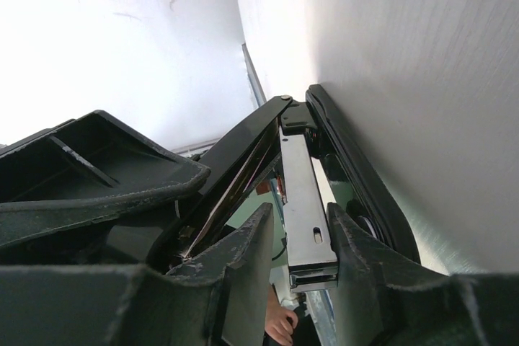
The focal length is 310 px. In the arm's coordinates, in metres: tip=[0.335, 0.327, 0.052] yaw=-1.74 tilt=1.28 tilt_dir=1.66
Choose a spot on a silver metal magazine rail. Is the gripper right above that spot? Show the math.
Silver metal magazine rail: at (305, 209)
Where the gripper would land: (345, 195)
Offset right in the image ≈ 0.008 m (measured in the arm's xy plane; from this camera angle, the point appears left of the landing spot)
Offset up in the image ≈ 0.021 m (measured in the arm's xy plane; from this camera angle, the point appears below the landing spot)
Image right, in the arm's axes = (cos(yaw), sin(yaw)) = (cos(-1.74), sin(-1.74)) = (-0.168, -0.986)
Image up, in the arm's axes = (-sin(yaw), cos(yaw)) = (0.986, -0.168)
Move = offset right · image right + offset up · image up = 0.008 · (-0.168, -0.986) + 0.021 · (0.986, -0.168) = (0.019, -0.011) m
New position = tip + move = (0.335, 0.327) + (0.019, -0.011) = (0.354, 0.316) m
Length of the move = √(0.019² + (-0.011)²) = 0.022 m
Lined up (within 0.02 m)? 0.022 ≥ 0.02, so no
